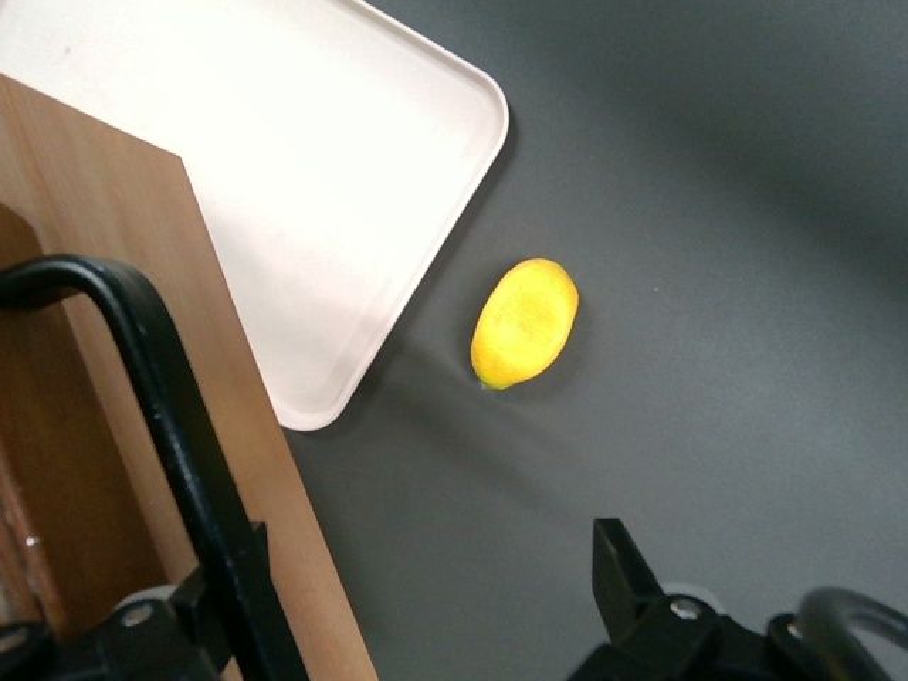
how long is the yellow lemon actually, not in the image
8.5 cm

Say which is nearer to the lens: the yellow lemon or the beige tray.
The yellow lemon

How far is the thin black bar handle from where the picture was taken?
10.7 cm

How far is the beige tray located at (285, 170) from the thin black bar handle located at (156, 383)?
29.8 cm

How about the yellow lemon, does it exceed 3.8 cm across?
Yep

